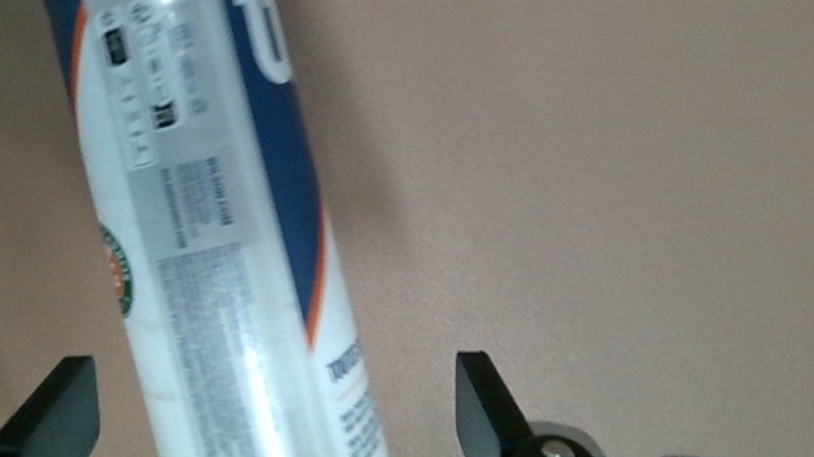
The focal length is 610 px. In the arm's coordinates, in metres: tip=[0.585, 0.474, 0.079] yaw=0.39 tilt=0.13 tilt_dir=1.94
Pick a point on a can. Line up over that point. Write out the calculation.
Can: pixel (223, 281)
Going straight down, the gripper lands at: (277, 359)
Offset right in the image ~ -0.015 m
Offset up in the image ~ 0.022 m
Image right, in the arm's axes = (cos(yaw), sin(yaw)) = (cos(0.39), sin(0.39)) = (0.925, 0.380)
Image up, in the arm's axes = (-sin(yaw), cos(yaw)) = (-0.380, 0.925)
Move = offset right * image right + offset up * image up = -0.015 * (0.925, 0.380) + 0.022 * (-0.380, 0.925) = (-0.022, 0.015) m
Goal = tip + move = (0.585, 0.474) + (-0.022, 0.015) = (0.563, 0.489) m
Length of the move = sqrt((-0.022)**2 + 0.015**2) = 0.027 m
Lined up already (within 0.02 m)? 0.027 >= 0.02, so no
